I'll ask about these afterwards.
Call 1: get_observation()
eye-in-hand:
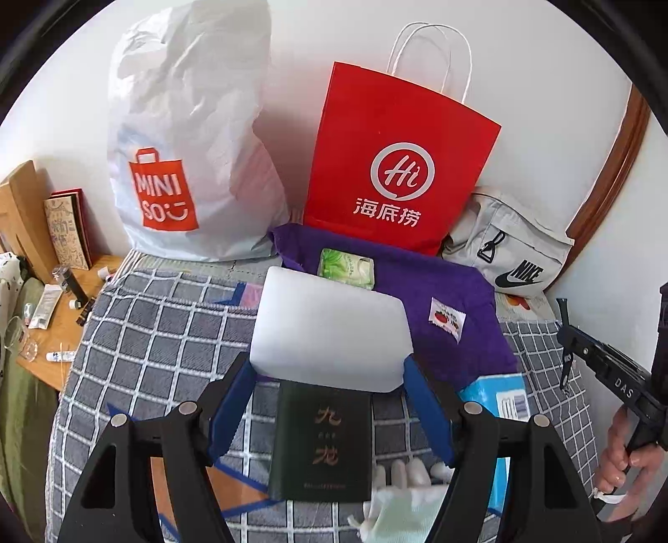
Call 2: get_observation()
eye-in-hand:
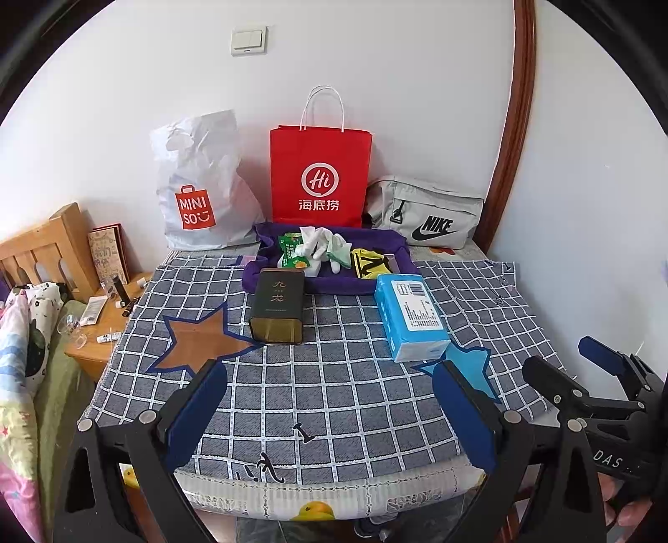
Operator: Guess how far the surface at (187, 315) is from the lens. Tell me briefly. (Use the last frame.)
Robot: 415 mm from the camera.
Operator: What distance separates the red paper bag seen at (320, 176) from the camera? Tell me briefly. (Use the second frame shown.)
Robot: 545 mm.
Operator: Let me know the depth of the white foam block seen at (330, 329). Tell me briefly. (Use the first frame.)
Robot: The white foam block seen at (330, 329) sits about 111 mm away.
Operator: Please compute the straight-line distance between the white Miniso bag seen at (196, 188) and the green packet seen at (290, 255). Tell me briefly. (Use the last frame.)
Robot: Roughly 244 mm.
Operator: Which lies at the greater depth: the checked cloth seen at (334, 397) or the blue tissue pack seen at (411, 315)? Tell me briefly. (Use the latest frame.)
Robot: That's the blue tissue pack.
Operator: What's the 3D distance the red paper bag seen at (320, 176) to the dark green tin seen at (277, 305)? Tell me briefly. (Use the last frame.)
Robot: It's about 334 mm.
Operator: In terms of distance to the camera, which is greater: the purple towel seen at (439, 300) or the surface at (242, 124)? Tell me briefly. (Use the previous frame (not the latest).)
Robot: The purple towel seen at (439, 300) lies farther out.
